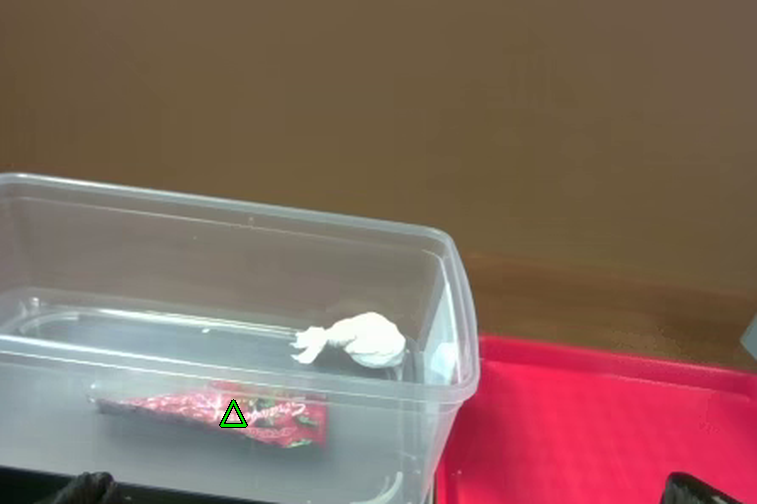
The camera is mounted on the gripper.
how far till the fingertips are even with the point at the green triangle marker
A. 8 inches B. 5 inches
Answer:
A
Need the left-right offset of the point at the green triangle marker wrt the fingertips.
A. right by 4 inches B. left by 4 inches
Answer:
B
